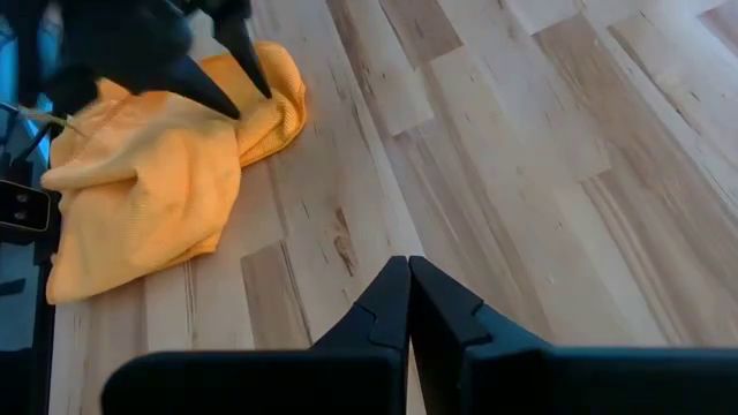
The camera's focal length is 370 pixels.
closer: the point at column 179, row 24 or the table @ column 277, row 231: The point at column 179, row 24.
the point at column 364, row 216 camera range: 266 mm.
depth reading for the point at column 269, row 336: 256 mm.
